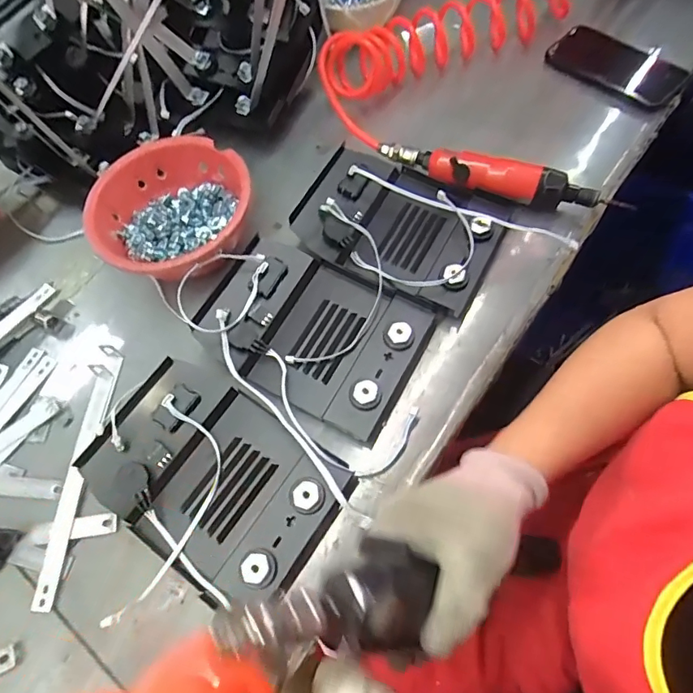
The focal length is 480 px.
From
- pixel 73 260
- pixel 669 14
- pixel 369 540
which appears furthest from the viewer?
pixel 669 14

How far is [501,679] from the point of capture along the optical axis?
0.454 m

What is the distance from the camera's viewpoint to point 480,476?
299mm

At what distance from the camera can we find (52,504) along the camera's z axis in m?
0.451

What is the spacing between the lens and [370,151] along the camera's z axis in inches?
22.13

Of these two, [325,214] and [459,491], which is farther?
[325,214]

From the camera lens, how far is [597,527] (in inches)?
13.41

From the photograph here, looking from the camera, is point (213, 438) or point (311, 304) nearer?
point (213, 438)

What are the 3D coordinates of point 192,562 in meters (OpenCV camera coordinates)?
(-0.132, 0.186, 0.412)

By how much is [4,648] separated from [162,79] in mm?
617

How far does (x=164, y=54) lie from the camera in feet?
1.905

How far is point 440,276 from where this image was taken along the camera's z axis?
494mm

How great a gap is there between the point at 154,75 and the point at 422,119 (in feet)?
1.172

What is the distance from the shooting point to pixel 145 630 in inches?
15.71

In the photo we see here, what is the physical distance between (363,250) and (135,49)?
359 millimetres

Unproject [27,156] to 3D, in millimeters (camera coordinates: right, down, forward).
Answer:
(-390, -233, 587)

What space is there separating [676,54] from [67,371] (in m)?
0.914

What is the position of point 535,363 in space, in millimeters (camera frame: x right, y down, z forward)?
(419, 37, 1067)

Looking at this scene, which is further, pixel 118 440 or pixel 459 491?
pixel 118 440

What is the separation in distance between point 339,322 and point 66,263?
0.351m

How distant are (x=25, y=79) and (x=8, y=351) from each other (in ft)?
1.096

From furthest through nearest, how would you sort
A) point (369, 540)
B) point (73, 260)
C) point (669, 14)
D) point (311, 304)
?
point (669, 14), point (73, 260), point (311, 304), point (369, 540)

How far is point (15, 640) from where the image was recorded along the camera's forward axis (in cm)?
40.6
